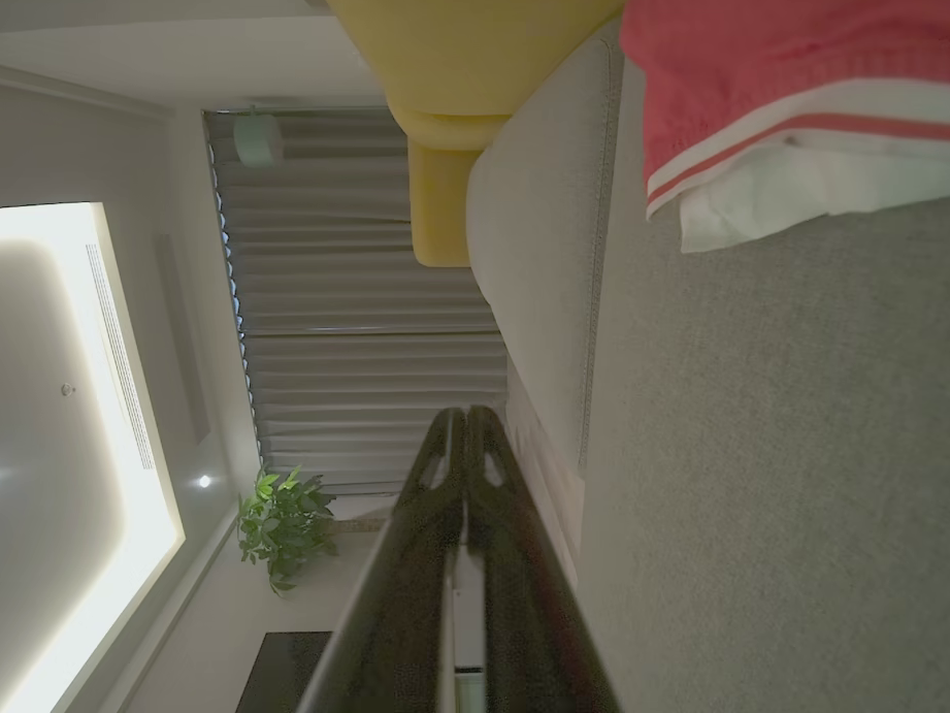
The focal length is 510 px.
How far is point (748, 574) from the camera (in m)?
0.198
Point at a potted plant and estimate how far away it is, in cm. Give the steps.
Position in the image: (286, 527)
Edge pixels: (241, 557), (324, 491)
Span in pixels = sqrt((324 - 241)^2 + (557 - 491)^2) = 106 px
True span: about 71.6 cm
Depth = focal length * true span / span in pixels = 510 * 71.6 / 106 = 344.5 cm
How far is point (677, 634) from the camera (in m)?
0.255
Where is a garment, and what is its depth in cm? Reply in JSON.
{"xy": [852, 95], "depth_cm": 10.8}
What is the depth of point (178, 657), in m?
2.878
